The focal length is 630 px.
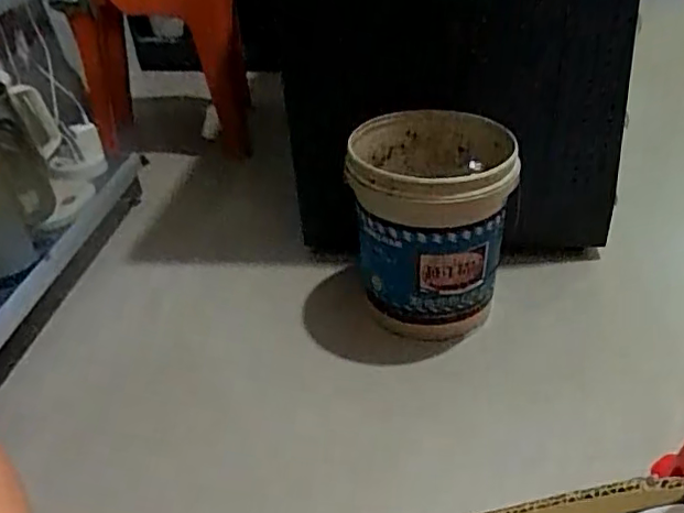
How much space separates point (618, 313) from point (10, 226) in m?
1.114

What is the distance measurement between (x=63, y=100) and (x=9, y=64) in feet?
0.645

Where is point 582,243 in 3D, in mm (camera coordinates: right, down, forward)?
(507, -27, 1287)

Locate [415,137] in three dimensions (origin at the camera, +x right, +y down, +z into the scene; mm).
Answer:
(133, -210, 1123)

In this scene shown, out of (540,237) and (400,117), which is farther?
(540,237)

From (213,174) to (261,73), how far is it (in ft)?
1.265

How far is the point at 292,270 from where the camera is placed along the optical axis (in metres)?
1.291

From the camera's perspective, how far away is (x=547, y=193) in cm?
123.2

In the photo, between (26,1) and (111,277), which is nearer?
(111,277)

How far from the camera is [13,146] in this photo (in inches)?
46.57

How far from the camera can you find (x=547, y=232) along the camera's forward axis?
4.256ft

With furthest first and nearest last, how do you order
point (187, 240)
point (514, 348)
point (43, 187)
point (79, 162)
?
point (187, 240) → point (79, 162) → point (43, 187) → point (514, 348)

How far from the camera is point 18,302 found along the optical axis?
1.158 meters

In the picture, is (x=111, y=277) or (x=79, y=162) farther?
(x=79, y=162)

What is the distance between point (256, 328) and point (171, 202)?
650 mm

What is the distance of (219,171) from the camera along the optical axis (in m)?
1.761

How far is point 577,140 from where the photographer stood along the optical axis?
3.676 feet

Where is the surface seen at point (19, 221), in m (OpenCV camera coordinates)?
(-0.559, -0.057, 1.191)

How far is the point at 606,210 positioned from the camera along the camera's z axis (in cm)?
123.0

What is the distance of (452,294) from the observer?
1061 millimetres

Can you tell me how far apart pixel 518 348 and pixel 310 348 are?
0.374 m

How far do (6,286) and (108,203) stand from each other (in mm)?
521

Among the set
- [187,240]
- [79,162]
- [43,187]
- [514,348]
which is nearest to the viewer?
[514,348]
